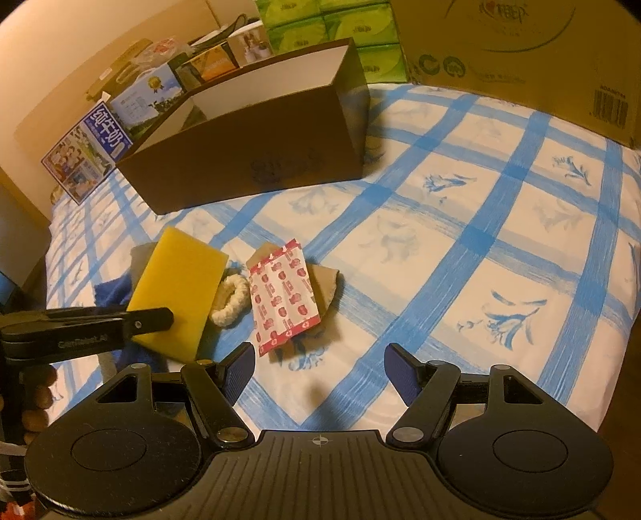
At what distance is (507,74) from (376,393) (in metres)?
0.455

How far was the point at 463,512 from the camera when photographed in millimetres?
33

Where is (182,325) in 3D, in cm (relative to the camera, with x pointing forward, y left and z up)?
(23.8, 11.8, -4.3)

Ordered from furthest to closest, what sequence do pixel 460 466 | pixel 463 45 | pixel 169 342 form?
pixel 463 45, pixel 169 342, pixel 460 466

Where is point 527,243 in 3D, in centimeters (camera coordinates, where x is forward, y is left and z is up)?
(21.2, -17.8, 2.8)

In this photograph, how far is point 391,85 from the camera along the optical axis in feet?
1.471

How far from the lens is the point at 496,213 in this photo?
0.784ft

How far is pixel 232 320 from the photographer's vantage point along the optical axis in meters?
0.258

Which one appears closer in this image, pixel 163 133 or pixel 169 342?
pixel 169 342

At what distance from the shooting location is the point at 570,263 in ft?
0.605

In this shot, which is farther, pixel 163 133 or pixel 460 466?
pixel 163 133

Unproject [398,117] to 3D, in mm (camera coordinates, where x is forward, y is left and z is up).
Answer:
(377, -113, 227)

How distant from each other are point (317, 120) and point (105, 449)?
297 mm

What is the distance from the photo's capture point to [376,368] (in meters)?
0.202

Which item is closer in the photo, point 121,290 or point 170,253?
point 170,253

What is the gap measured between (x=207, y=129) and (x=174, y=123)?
9.84 inches

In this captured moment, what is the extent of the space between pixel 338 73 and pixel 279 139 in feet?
0.312

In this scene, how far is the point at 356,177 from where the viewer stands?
12.65 inches

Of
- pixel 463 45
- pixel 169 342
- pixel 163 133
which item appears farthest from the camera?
pixel 163 133

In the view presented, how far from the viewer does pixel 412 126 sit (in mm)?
354

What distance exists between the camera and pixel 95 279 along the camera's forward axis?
40.8 centimetres

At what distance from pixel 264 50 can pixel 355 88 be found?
1.233ft

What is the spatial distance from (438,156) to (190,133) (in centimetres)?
28.6
